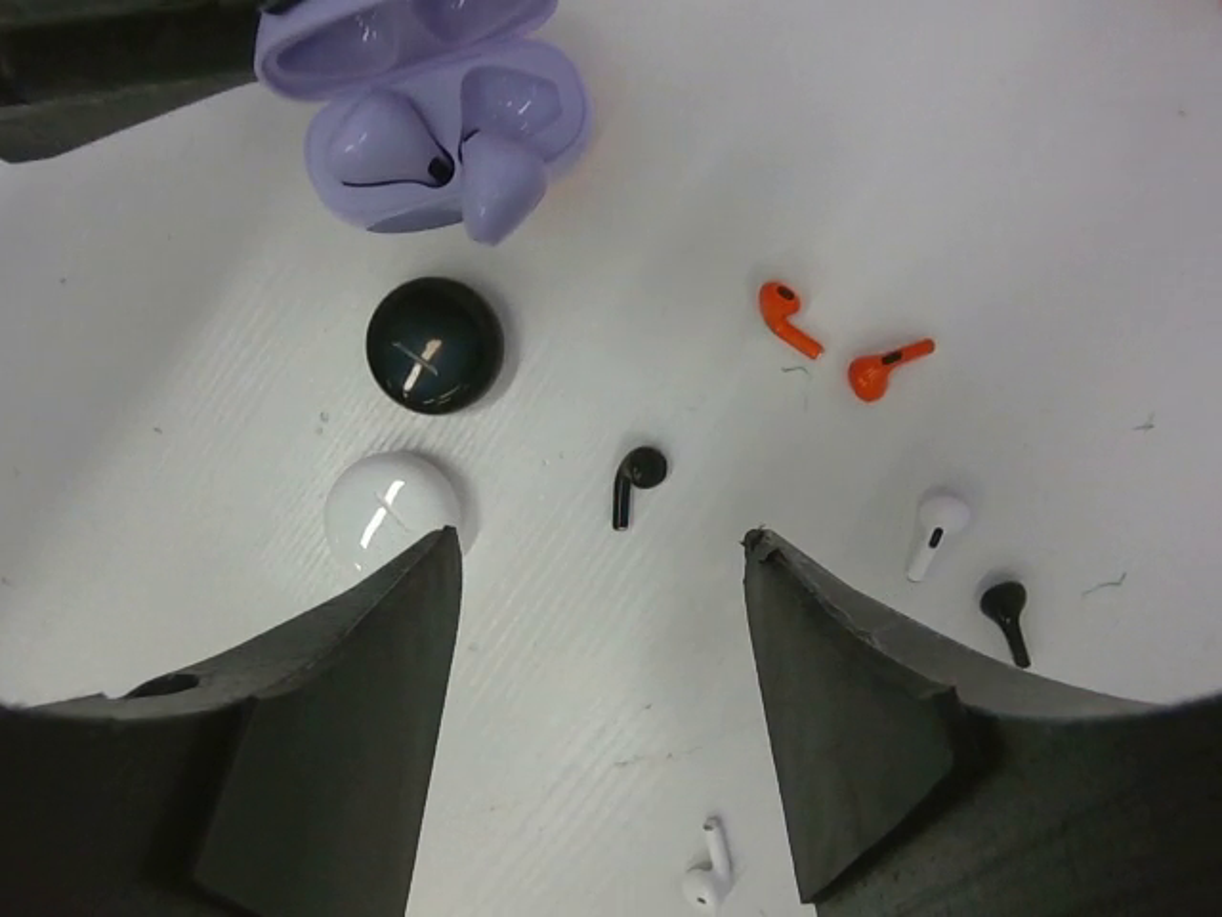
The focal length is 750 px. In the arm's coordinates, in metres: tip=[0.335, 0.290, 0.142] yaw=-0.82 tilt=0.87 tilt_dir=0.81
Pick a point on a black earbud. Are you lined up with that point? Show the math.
Black earbud: at (648, 467)
Where the gripper would land, going straight down: (628, 499)
Gap right in the picture: about 0.007 m
Gap up in the picture: about 0.012 m
Picture right, in the arm's axes = (cos(yaw), sin(yaw)) = (cos(-0.82), sin(-0.82)) = (0.682, -0.731)
Picture up, in the arm's axes = (-sin(yaw), cos(yaw)) = (0.731, 0.682)
Move = gap right * picture right + gap up * picture up = 0.007 * (0.682, -0.731) + 0.012 * (0.731, 0.682) = (0.014, 0.003) m
New position = tip + move = (0.335, 0.290) + (0.014, 0.003) = (0.349, 0.293) m
Length of the move = sqrt(0.014^2 + 0.003^2) = 0.014 m
Lined up (within 0.02 m)? 0.014 < 0.02, so yes
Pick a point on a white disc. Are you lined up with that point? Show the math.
White disc: at (392, 512)
Where the gripper would land, going straight down: (628, 499)
Gap right in the picture: about -0.083 m
Gap up in the picture: about -0.004 m
Picture right, in the arm's axes = (cos(yaw), sin(yaw)) = (cos(-0.82), sin(-0.82)) = (0.682, -0.731)
Picture up, in the arm's axes = (-sin(yaw), cos(yaw)) = (0.731, 0.682)
Move = gap right * picture right + gap up * picture up = -0.083 * (0.682, -0.731) + (-0.004) * (0.731, 0.682) = (-0.060, 0.058) m
New position = tip + move = (0.335, 0.290) + (-0.060, 0.058) = (0.275, 0.348) m
Length of the move = sqrt((-0.060)^2 + 0.058^2) = 0.083 m
Lined up (within 0.02 m)? 0.083 >= 0.02, so no
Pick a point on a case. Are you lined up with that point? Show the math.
Case: at (424, 100)
Where the gripper would land, going straight down: (628, 499)
Gap right in the picture: about -0.027 m
Gap up in the picture: about 0.075 m
Picture right, in the arm's axes = (cos(yaw), sin(yaw)) = (cos(-0.82), sin(-0.82)) = (0.682, -0.731)
Picture up, in the arm's axes = (-sin(yaw), cos(yaw)) = (0.731, 0.682)
Move = gap right * picture right + gap up * picture up = -0.027 * (0.682, -0.731) + 0.075 * (0.731, 0.682) = (0.036, 0.071) m
New position = tip + move = (0.335, 0.290) + (0.036, 0.071) = (0.371, 0.361) m
Length of the move = sqrt(0.036^2 + 0.071^2) = 0.080 m
Lined up (within 0.02 m)? 0.080 >= 0.02, so no
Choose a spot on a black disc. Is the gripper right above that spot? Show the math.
Black disc: at (436, 344)
Where the gripper would land, going straight down: (628, 499)
Gap right in the picture: about -0.066 m
Gap up in the picture: about 0.054 m
Picture right, in the arm's axes = (cos(yaw), sin(yaw)) = (cos(-0.82), sin(-0.82)) = (0.682, -0.731)
Picture up, in the arm's axes = (-sin(yaw), cos(yaw)) = (0.731, 0.682)
Move = gap right * picture right + gap up * picture up = -0.066 * (0.682, -0.731) + 0.054 * (0.731, 0.682) = (-0.006, 0.085) m
New position = tip + move = (0.335, 0.290) + (-0.006, 0.085) = (0.329, 0.375) m
Length of the move = sqrt((-0.006)^2 + 0.085^2) = 0.085 m
Lined up (within 0.02 m)? 0.085 >= 0.02, so no
